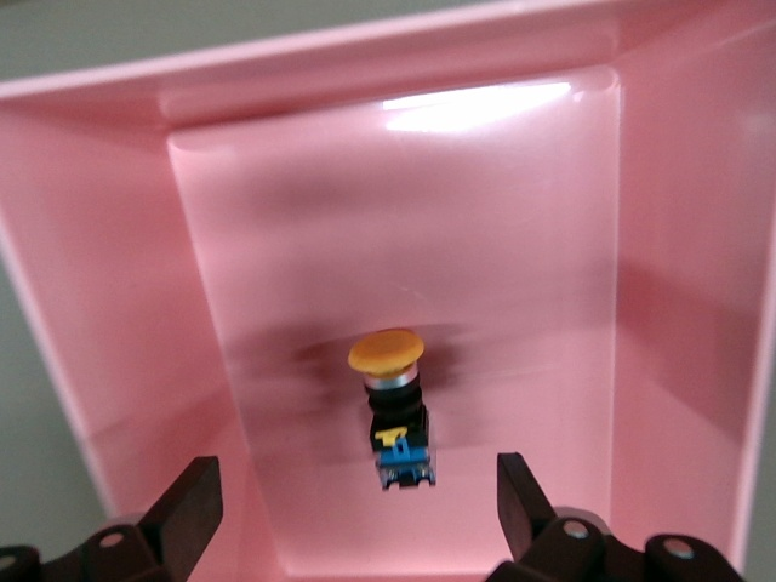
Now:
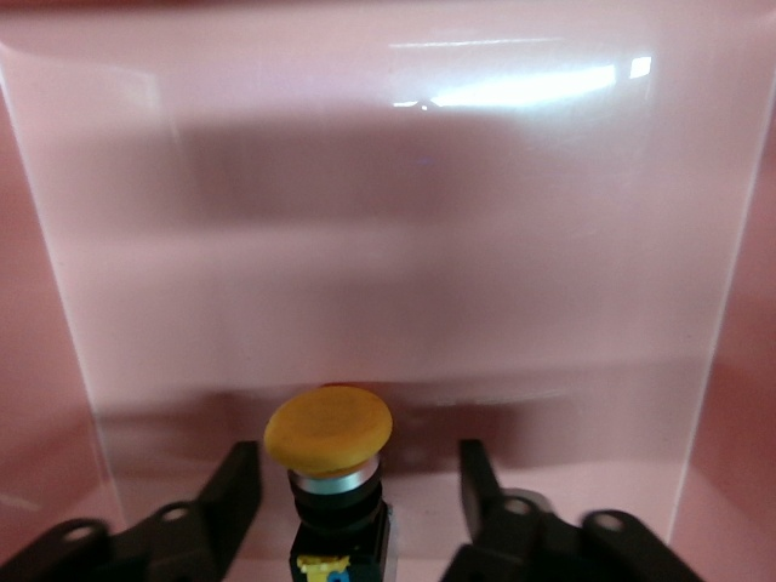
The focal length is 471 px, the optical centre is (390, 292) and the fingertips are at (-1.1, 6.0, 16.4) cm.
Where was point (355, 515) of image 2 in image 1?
[407, 402]
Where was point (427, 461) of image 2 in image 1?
[447, 378]
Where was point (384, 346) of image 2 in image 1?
[415, 301]
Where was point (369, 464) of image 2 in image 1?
[413, 368]
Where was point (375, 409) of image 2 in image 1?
[413, 337]
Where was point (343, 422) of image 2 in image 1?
[395, 345]
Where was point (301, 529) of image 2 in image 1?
[374, 417]
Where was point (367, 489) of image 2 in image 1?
[413, 386]
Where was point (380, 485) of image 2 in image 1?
[420, 388]
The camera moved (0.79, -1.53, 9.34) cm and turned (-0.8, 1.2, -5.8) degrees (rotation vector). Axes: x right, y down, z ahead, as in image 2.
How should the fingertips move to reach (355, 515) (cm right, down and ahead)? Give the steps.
Same point in image 1: (407, 402)
Lens distortion: small
With the camera's turn undone = (407, 402) rotated by (0.8, -1.2, 5.8) degrees = (386, 396)
Parallax in y = 396 - 515 = -119 px
Pixels from centre = 396 - 292 = 104 px
Depth = (focal length * move down - pixels from centre * move ahead) / parallax = (471 * (-1.53) - 104 * 9.34) / (-119) = (-720.63 - 971.36) / (-119) = -1691.99 / (-119) = 14.2 cm
Right of the camera = (x - centre x) * depth / focal length = (355 - 390) * 14.2 / 471 = -1.1 cm
Down from the camera = (y - centre y) * depth / focal length = (515 - 292) * 14.2 / 471 = 6.7 cm
From the fingertips = (right, down, depth) - fingertips = (-1.1, 6.7, 14.2) - (-1.1, 6.0, 16.4) = (0.0, 0.7, -2.2) cm
Is that point where the fingertips would close? yes
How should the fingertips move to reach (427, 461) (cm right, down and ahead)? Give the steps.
Same point in image 1: (447, 378)
Lens distortion: small
With the camera's turn undone = (447, 378) rotated by (0.8, -1.2, 5.8) degrees = (428, 376)
Parallax in y = 376 - 461 = -85 px
Pixels from centre = 376 - 292 = 84 px
Depth = (focal length * move down - pixels from centre * move ahead) / parallax = (471 * (-1.53) - 84 * 9.34) / (-85) = (-720.63 - 784.56) / (-85) = -1505.19 / (-85) = 17.7 cm
Right of the camera = (x - centre x) * depth / focal length = (427 - 390) * 17.7 / 471 = 1.4 cm
Down from the camera = (y - centre y) * depth / focal length = (461 - 292) * 17.7 / 471 = 6.4 cm
From the fingertips = (right, down, depth) - fingertips = (1.4, 6.4, 17.7) - (-1.1, 6.0, 16.4) = (2.5, 0.4, 1.3) cm
Is that point where the fingertips would close? maybe
